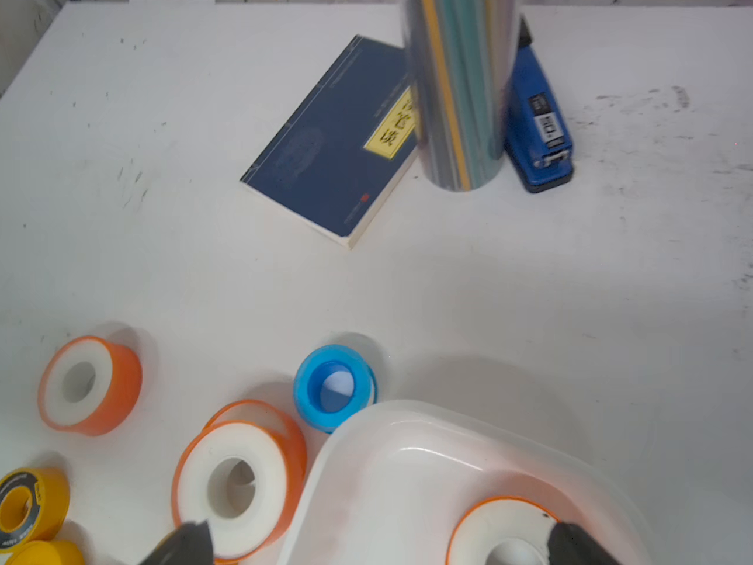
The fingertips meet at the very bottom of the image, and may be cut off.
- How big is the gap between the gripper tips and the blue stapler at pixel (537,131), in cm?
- 27.7cm
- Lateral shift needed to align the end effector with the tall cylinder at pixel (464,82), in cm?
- right: 5.3cm
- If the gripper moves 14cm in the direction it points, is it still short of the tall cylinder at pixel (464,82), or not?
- yes
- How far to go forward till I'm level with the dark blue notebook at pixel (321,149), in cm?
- 31.2cm
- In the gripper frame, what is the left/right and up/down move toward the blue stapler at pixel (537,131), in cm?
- right: 11.5cm, then up: 7.5cm
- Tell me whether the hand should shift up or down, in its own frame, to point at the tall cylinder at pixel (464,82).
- up
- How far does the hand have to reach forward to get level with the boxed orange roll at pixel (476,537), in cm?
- 7.6cm
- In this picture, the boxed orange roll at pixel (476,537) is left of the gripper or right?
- right
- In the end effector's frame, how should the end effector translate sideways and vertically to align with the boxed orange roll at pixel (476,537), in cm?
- right: 5.5cm, then down: 10.0cm
